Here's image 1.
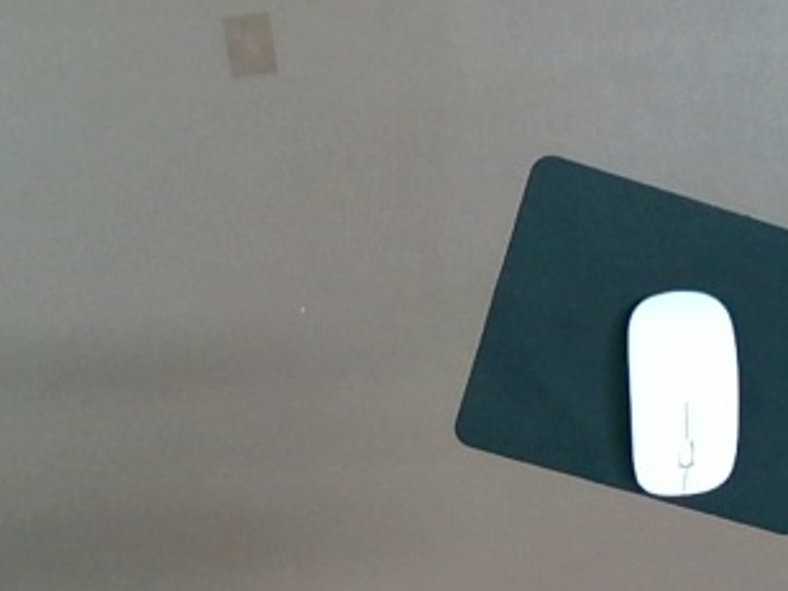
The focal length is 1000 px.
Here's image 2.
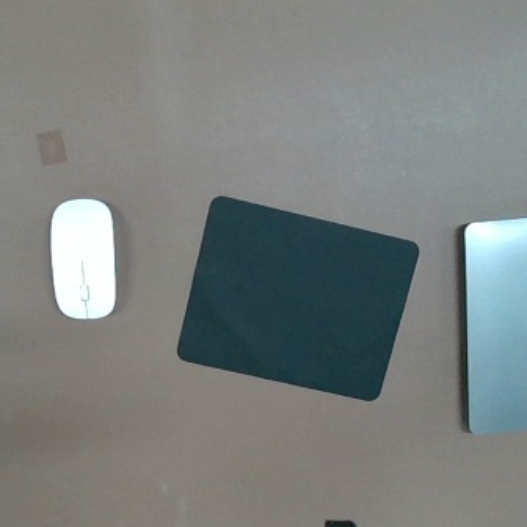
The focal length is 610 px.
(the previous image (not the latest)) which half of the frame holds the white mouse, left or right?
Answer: right
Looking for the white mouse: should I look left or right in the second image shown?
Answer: left
